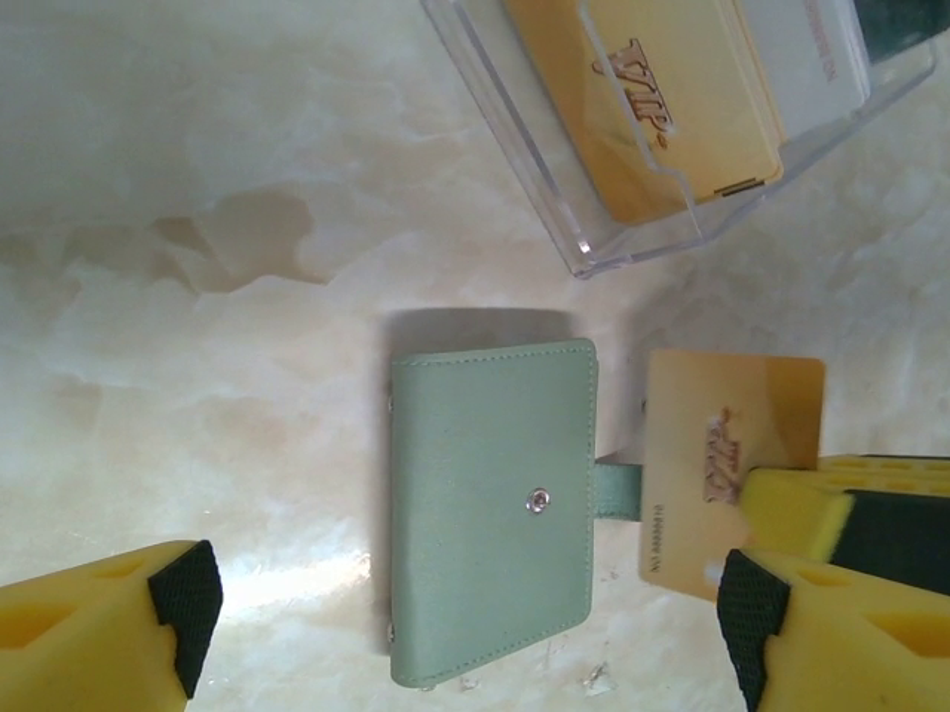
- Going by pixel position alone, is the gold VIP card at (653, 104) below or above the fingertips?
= Above
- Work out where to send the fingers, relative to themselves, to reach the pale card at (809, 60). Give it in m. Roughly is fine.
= 0.10 to the right, 0.08 up, 0.12 forward
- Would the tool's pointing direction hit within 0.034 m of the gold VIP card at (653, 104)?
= No
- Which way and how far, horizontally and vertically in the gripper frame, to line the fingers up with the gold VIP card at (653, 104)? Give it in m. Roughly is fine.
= 0.05 to the right, 0.06 up
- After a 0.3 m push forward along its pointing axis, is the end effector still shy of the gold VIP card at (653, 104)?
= No
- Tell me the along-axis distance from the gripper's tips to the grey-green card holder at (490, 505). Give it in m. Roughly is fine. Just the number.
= 0.08
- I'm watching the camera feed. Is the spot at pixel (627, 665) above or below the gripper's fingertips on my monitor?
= Below
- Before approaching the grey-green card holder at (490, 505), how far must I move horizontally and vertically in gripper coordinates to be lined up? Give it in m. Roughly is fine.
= 0.01 to the right, 0.05 down
